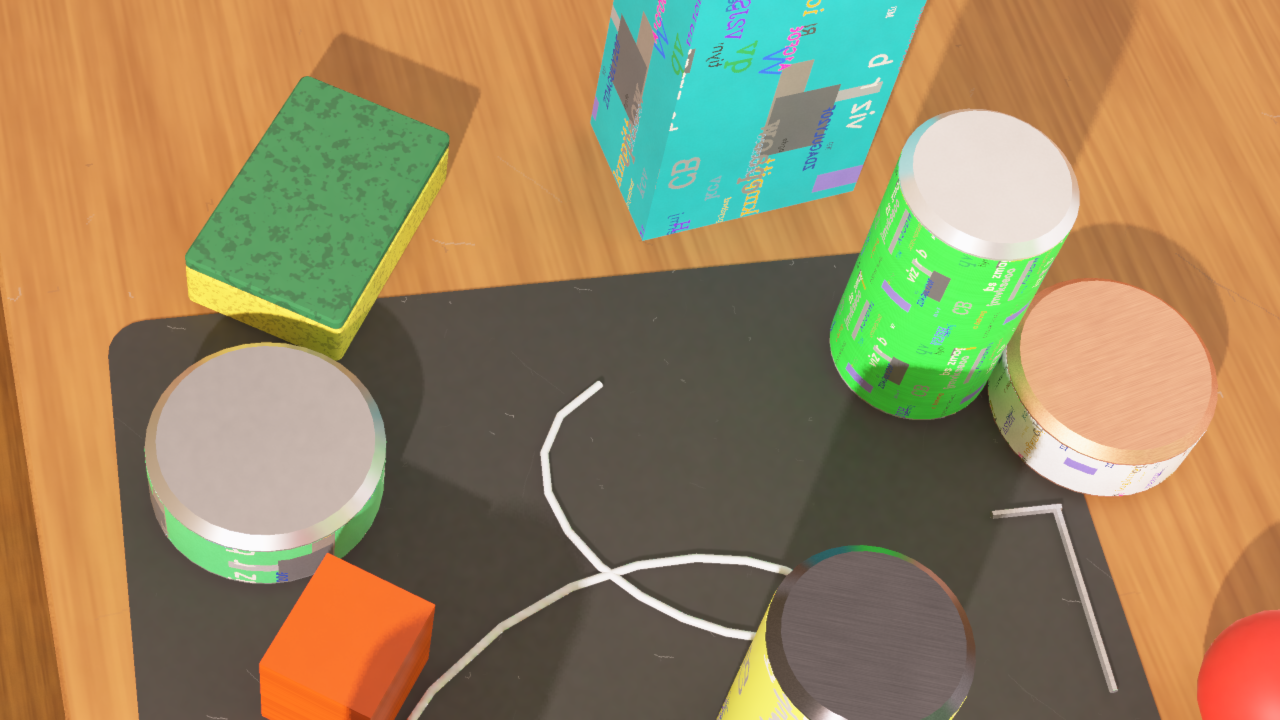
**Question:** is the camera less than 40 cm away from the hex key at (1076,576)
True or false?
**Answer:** False

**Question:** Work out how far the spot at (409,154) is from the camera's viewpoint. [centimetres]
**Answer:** 80.9 cm

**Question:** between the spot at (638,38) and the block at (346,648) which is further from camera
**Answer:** The spot at (638,38)

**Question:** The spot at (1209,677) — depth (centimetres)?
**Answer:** 73.5 cm

